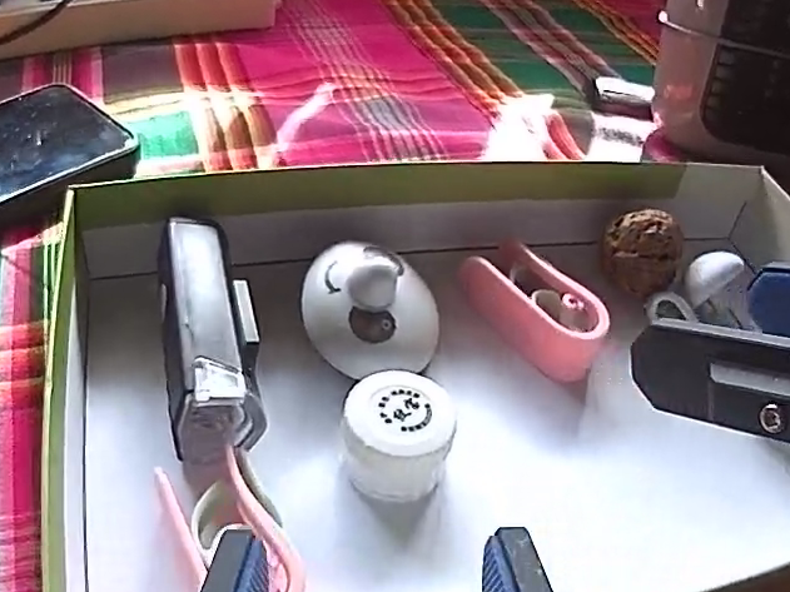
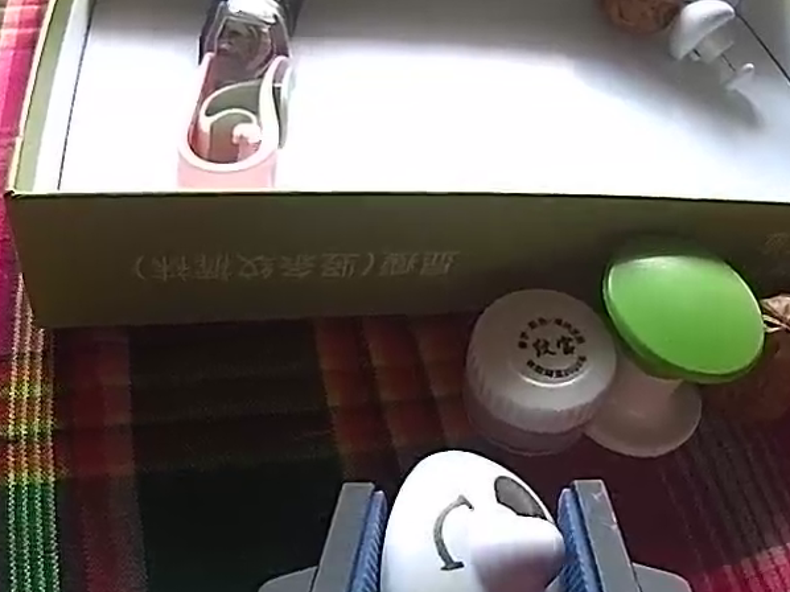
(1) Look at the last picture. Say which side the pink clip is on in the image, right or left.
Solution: left
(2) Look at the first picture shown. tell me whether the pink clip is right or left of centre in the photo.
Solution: right
